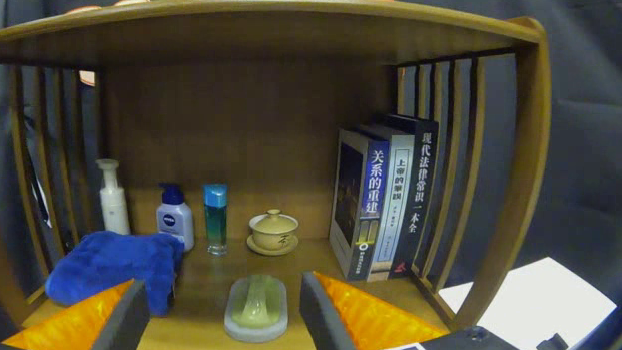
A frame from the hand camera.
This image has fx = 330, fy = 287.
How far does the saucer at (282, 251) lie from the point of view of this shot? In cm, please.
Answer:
56.4
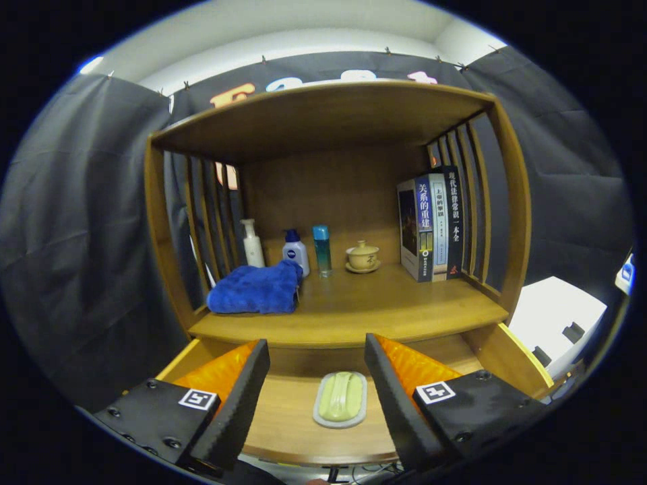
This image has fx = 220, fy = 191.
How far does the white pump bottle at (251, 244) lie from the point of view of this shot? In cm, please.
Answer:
55.8
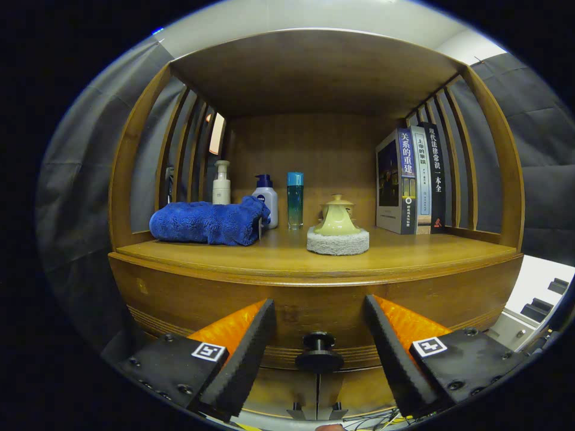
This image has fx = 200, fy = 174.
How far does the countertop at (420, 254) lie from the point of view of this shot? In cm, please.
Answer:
17.8
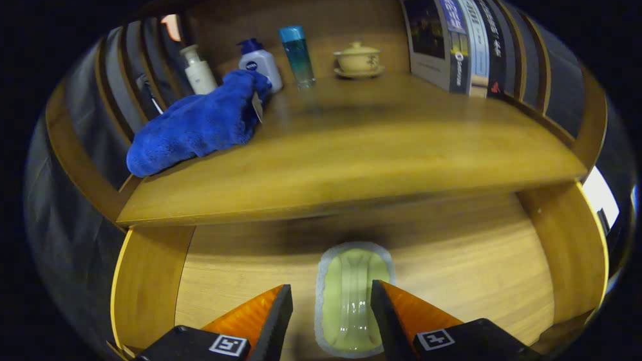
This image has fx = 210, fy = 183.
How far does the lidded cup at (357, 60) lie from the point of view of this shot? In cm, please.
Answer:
28.7
